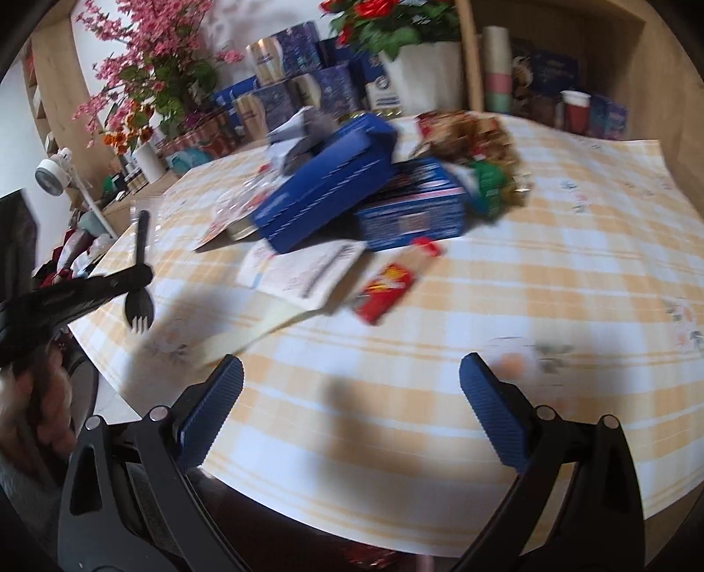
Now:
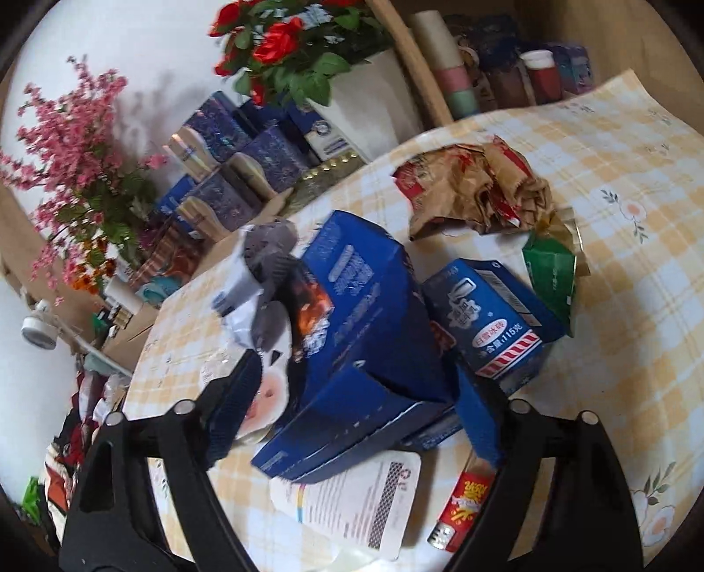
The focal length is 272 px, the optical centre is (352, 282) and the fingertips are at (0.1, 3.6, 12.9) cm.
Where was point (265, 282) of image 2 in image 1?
[307, 136]
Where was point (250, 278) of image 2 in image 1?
[301, 127]
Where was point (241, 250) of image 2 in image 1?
[299, 114]
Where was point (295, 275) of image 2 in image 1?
[325, 142]
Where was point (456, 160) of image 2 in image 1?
[460, 119]
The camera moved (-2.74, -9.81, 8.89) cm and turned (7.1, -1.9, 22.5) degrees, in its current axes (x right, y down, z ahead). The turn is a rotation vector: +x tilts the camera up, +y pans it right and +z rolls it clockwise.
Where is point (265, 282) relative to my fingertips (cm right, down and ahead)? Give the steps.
In image 1: (307, 136)
Lens distortion: too large to triangulate
Estimated depth ~ 19.0 cm
Right of the camera ~ -6.3 cm
Down from the camera ~ 0.0 cm
From the fingertips = (right, down, depth) - fingertips = (-6.3, 0.0, 19.0) - (0.1, 3.6, 12.9) = (-6.4, -3.6, 6.1) cm
Is that point where the fingertips would close? no
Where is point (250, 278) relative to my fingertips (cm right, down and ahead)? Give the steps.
In image 1: (301, 127)
Lens distortion: too large to triangulate
Estimated depth ~ 18.1 cm
Right of the camera ~ -7.2 cm
Down from the camera ~ -0.3 cm
From the fingertips = (right, down, depth) - fingertips = (-7.2, -0.3, 18.1) - (0.1, 3.6, 12.9) = (-7.3, -3.9, 5.2) cm
Is that point where the fingertips would close? no
